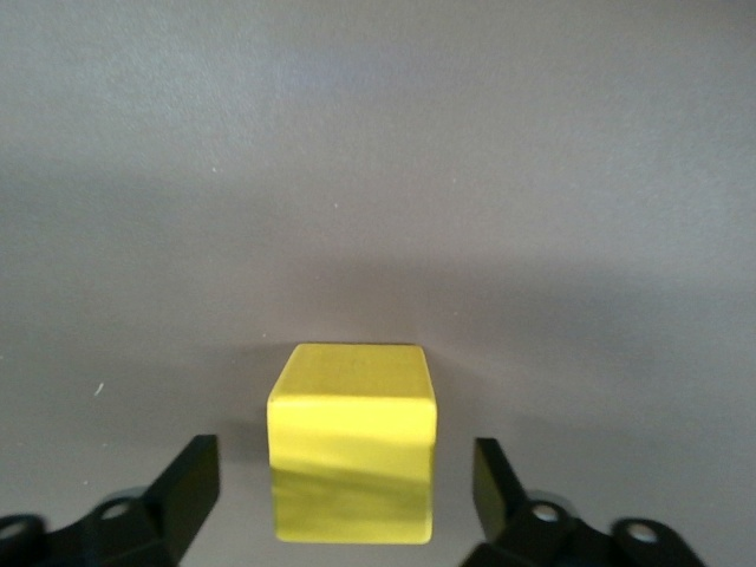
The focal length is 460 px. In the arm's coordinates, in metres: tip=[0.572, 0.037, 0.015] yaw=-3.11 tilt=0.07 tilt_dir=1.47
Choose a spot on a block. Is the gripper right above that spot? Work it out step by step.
Block: pixel (351, 443)
Going straight down, the gripper lands at: (350, 451)
Gap right in the picture ~ 0.003 m
Gap up in the picture ~ 0.021 m
Picture right, in the arm's axes = (cos(yaw), sin(yaw)) = (cos(-3.11), sin(-3.11)) = (-1.000, -0.032)
Picture up, in the arm's axes = (-sin(yaw), cos(yaw)) = (0.032, -1.000)
Move = gap right * picture right + gap up * picture up = 0.003 * (-1.000, -0.032) + 0.021 * (0.032, -1.000) = (-0.002, -0.021) m
New position = tip + move = (0.572, 0.037) + (-0.002, -0.021) = (0.570, 0.016) m
Length of the move = sqrt((-0.002)**2 + (-0.021)**2) = 0.021 m
Lined up (within 0.02 m)? 0.021 >= 0.02, so no
